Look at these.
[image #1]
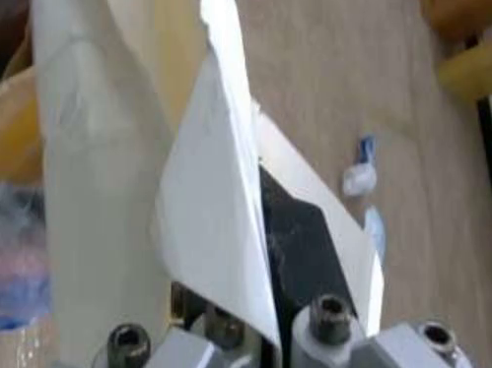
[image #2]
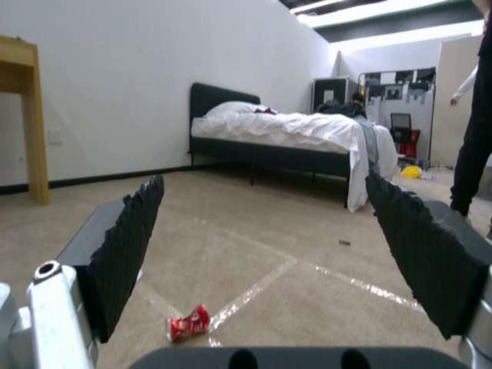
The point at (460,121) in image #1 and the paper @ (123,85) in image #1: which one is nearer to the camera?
The paper @ (123,85) in image #1, it seems.
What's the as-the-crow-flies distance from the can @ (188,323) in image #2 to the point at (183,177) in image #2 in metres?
That's roughly 2.178 m.
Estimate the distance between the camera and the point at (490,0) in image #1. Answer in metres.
About 1.776 m.
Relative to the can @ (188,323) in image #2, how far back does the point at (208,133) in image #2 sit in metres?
I'd say 2.230 m.
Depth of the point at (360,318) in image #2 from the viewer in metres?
Its depth is about 0.826 m.
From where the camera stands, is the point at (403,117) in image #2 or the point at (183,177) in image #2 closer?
Going with the point at (183,177) in image #2.
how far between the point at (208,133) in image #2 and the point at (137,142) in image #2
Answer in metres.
Around 0.775 m.
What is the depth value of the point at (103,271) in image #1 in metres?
Roughly 0.133 m from the viewpoint.
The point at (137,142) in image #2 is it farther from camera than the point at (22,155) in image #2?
Yep
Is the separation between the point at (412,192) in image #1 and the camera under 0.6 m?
Nope
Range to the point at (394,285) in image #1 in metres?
1.239 m, roughly.
